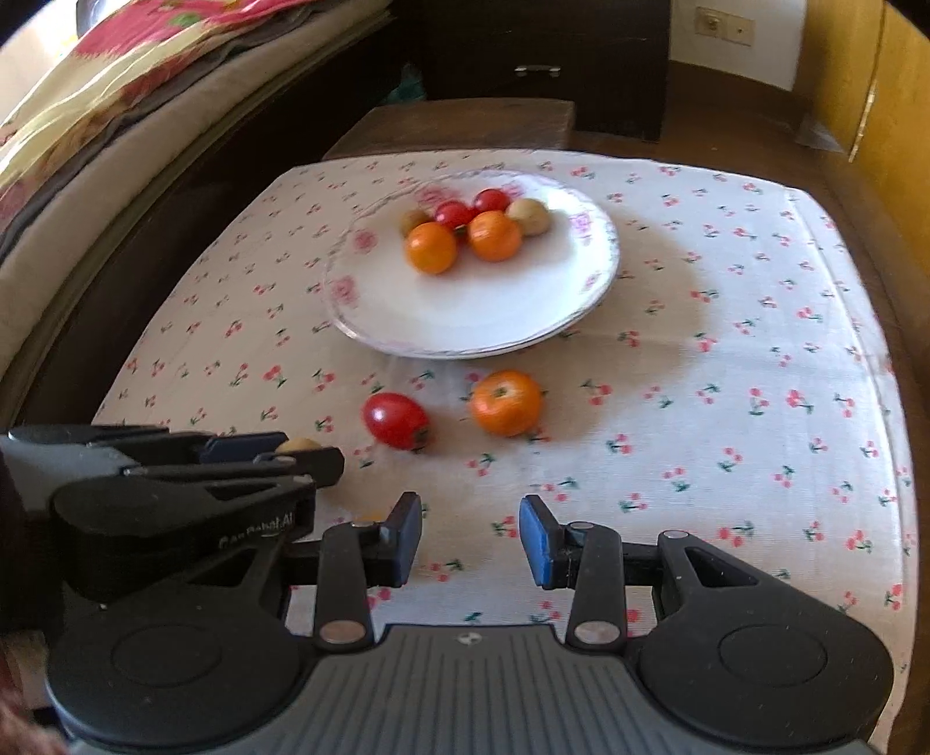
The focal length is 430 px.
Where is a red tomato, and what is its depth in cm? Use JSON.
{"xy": [392, 417], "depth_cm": 21.0}
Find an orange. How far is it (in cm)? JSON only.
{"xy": [505, 405], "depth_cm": 20.7}
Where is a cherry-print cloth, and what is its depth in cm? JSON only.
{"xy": [725, 396], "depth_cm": 21.0}
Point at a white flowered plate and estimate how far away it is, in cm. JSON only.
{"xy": [479, 308], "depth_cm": 26.1}
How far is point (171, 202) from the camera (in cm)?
34.2
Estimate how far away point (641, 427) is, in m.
0.211
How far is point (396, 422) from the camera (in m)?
0.210
